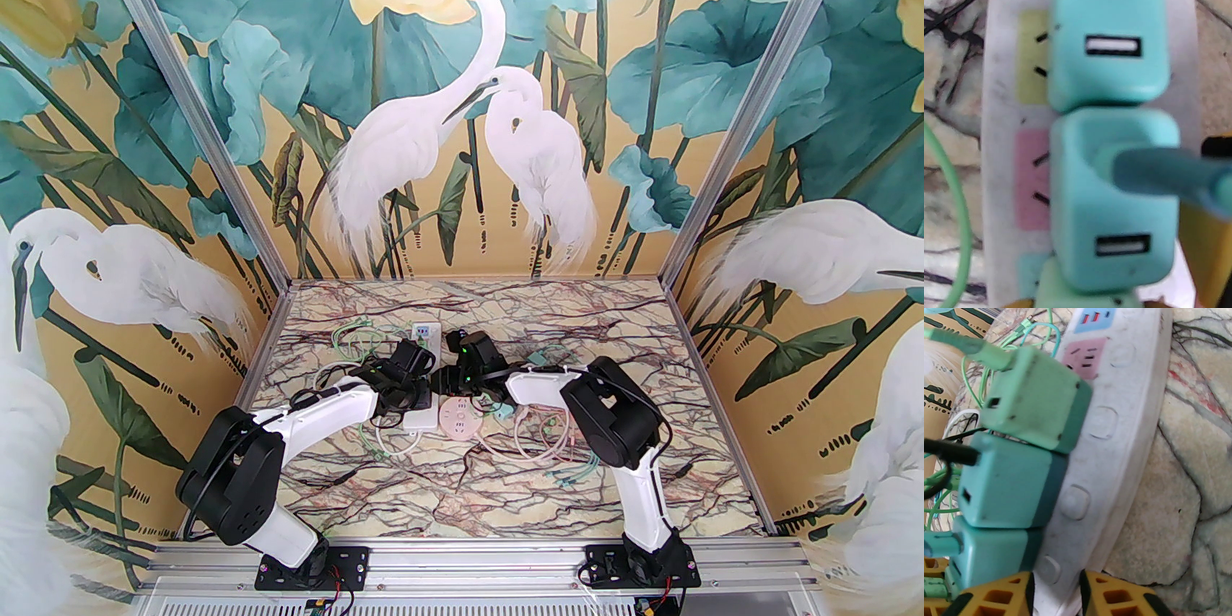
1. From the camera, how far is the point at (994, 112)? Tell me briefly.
Its depth is about 10.3 cm.
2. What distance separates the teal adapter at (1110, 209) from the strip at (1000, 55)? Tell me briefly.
I get 6.0 cm.
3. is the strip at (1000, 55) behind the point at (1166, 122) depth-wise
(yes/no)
yes
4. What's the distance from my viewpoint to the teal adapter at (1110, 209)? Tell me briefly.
The camera is 7.2 cm from the teal adapter at (1110, 209).
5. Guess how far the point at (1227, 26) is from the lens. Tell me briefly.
About 15.3 cm.
